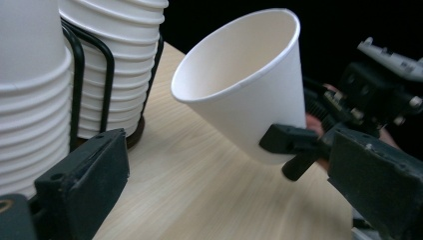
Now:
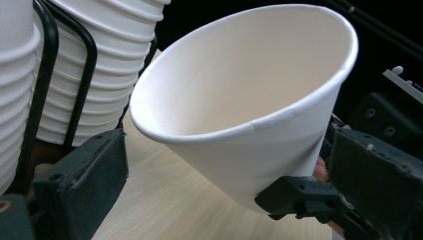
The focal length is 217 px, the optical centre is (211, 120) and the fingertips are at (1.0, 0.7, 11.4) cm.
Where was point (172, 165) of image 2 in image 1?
[192, 148]
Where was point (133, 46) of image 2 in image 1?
[142, 49]
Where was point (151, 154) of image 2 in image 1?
[172, 140]
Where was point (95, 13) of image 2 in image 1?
[108, 28]
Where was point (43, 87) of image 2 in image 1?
[77, 95]
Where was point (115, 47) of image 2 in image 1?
[128, 53]
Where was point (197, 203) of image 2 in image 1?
[217, 179]
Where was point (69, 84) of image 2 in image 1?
[96, 89]
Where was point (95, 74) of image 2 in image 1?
[115, 78]
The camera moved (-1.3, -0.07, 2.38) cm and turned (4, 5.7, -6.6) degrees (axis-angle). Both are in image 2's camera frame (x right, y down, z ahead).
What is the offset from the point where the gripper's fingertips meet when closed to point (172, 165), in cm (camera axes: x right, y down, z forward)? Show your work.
Same point in image 1: (192, 148)
Lens distortion: small
Without the rotation = (192, 148) rotated by (-4, -5.7, 6.6) degrees = (166, 160)
Disparity in x = 166 − 172 = -6 px, too small to triangulate
Depth by eye ≈ 26.3 cm
Right of the camera = (x − centre x) × depth ÷ focal length = (172 − 211) × 26.3 ÷ 217 = -4.7 cm
Down from the camera = (y − centre y) × depth ÷ focal length = (165 − 120) × 26.3 ÷ 217 = 5.5 cm
From the fingertips = (right, down, depth) − fingertips = (-4.7, 5.5, 26.3) − (1.0, 0.7, 11.4) = (-5.7, 4.8, 14.9) cm
Is that point where the fingertips would close? no
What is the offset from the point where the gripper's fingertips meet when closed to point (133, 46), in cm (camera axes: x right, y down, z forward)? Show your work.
Same point in image 1: (142, 49)
Lens distortion: small
Without the rotation = (142, 49) rotated by (-4, -5.7, 6.6) degrees = (127, 54)
Disparity in y = 54 − 46 = 8 px, too small to triangulate
Depth by eye ≈ 16.3 cm
Right of the camera = (x − centre x) × depth ÷ focal length = (133 − 211) × 16.3 ÷ 217 = -5.9 cm
Down from the camera = (y − centre y) × depth ÷ focal length = (46 − 120) × 16.3 ÷ 217 = -5.6 cm
From the fingertips = (right, down, depth) − fingertips = (-5.9, -5.6, 16.3) − (1.0, 0.7, 11.4) = (-6.9, -6.3, 4.9) cm
Is that point where the fingertips would close? no
